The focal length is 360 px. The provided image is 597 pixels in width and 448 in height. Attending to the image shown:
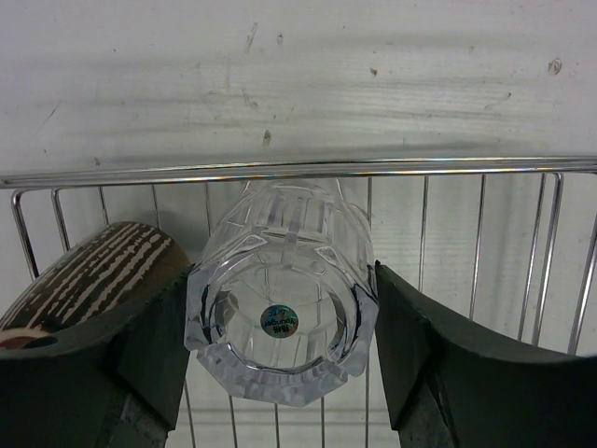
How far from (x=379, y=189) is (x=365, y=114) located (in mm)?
45

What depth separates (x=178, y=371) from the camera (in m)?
0.112

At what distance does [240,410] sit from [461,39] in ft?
0.937

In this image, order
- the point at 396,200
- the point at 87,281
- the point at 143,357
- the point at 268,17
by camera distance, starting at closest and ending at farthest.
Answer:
the point at 143,357
the point at 87,281
the point at 268,17
the point at 396,200

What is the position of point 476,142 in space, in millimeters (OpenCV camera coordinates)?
(99, -49, 208)

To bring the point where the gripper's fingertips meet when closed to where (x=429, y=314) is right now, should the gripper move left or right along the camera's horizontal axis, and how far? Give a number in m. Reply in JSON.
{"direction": "right", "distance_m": 0.039}

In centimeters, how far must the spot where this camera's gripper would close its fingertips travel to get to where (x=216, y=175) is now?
9.4

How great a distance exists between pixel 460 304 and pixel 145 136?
225 millimetres

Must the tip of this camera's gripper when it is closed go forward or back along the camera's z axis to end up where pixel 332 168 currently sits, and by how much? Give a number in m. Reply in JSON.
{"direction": "forward", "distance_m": 0.063}

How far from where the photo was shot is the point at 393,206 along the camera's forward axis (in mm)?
221

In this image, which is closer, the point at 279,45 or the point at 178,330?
the point at 178,330

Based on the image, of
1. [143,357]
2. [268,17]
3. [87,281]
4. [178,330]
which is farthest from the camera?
[268,17]

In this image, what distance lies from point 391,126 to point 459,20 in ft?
0.208

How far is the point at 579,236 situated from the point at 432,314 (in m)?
0.192

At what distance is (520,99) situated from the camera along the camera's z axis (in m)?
0.200

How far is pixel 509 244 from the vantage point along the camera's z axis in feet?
0.740

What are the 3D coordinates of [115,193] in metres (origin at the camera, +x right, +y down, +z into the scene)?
(-0.119, -0.021, 0.228)

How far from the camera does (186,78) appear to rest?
0.672 ft

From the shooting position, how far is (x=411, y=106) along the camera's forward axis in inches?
8.02

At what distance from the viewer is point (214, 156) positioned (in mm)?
217

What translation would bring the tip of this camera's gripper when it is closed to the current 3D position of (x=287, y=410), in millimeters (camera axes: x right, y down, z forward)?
(-4, 114, 124)

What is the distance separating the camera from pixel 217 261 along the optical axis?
0.392ft

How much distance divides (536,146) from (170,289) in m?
0.210

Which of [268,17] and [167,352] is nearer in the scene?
[167,352]

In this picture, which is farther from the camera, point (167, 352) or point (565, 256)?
point (565, 256)

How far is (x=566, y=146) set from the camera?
0.678ft

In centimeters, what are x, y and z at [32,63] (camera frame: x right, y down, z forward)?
(-15.6, -9.4, 20.6)
